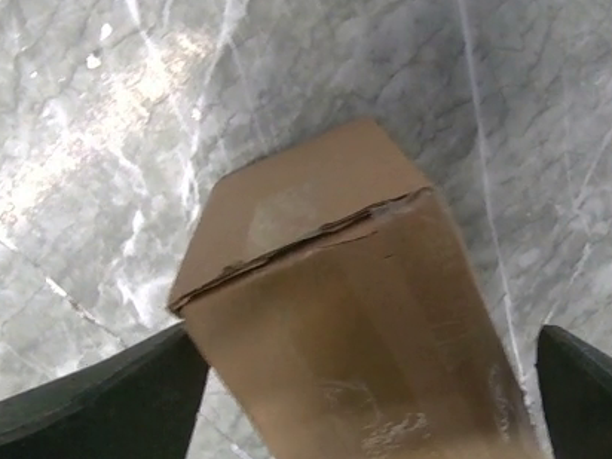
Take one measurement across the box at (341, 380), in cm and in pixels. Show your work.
Actual span ~ 5.7 cm
Edge pixels: (249, 418), (488, 320)
Span in the image = sqrt((488 - 249)**2 + (418 - 320)**2) = 258 px
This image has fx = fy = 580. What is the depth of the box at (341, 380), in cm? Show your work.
Distance from the camera = focal length * actual span / span in the image = 580 * 5.7 / 258 = 12.8 cm
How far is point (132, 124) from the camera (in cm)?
20.0
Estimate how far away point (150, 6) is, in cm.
18.7
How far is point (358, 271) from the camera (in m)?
0.118
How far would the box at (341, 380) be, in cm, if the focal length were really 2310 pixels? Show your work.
Distance from the camera = focal length * actual span / span in the image = 2310 * 5.7 / 258 = 51.0 cm
